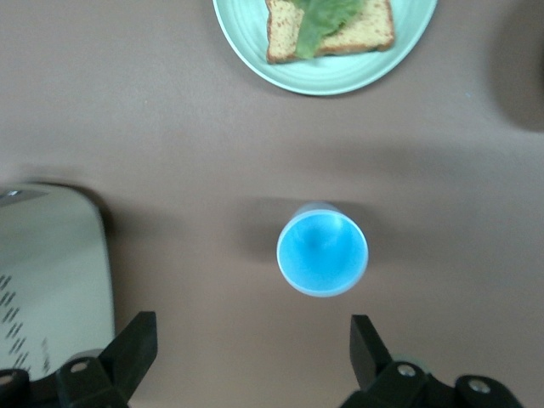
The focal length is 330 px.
(1) How far away does the spot at pixel [51, 190] sit from the point where this was shot?
Solution: 33.3cm
(2) How far is the spot at pixel [80, 21] from where the picture was taken?
Solution: 32.8cm
(3) I'm wondering how far the spot at pixel [80, 21] is from the spot at pixel [51, 190].
Solution: 17.3cm
(4) farther from camera: the spot at pixel [147, 382] than the spot at pixel [118, 28]? (yes/no)
Solution: yes
